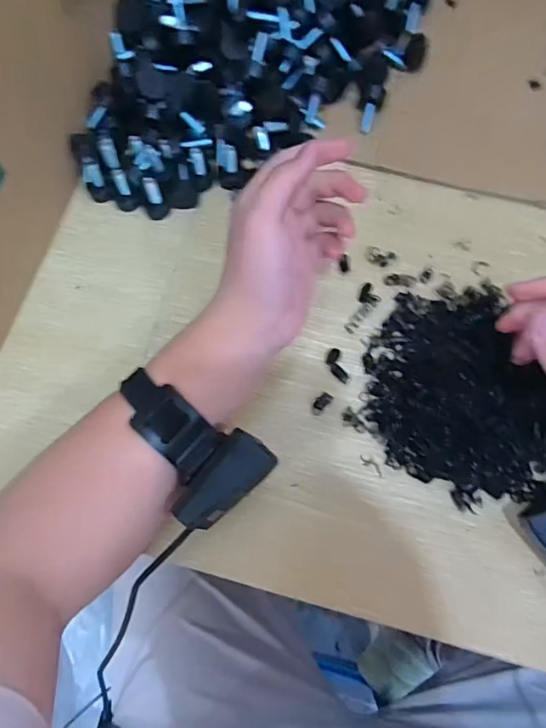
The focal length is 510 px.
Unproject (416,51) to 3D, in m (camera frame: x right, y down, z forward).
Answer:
(0.123, -0.266, 0.479)

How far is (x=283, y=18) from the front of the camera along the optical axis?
1.423ft

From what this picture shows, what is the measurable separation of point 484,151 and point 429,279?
0.450 ft

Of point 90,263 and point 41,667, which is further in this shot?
point 90,263

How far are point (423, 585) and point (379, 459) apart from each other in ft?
0.299

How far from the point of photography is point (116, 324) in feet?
1.334

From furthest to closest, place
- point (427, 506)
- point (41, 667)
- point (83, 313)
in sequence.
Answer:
point (83, 313), point (427, 506), point (41, 667)

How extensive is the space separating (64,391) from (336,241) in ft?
0.760

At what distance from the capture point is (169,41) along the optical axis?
1.449 feet

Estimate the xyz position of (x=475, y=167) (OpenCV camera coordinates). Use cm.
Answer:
(17.3, -16.5, 46.7)

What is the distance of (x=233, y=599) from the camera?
474mm

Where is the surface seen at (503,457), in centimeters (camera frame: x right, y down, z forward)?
(16.4, 6.9, 36.6)

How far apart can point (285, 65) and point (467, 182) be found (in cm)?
18.3

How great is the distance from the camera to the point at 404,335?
0.401 m

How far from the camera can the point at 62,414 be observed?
37.3cm

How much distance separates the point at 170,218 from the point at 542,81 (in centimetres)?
35.2

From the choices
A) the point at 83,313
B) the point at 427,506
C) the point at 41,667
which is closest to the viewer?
the point at 41,667

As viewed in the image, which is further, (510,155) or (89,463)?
(510,155)

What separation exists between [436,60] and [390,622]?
18.92 inches

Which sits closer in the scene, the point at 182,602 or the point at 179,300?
the point at 179,300

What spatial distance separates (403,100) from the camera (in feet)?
1.577

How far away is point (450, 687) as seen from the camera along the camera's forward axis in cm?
49.8

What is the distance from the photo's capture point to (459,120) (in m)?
0.483
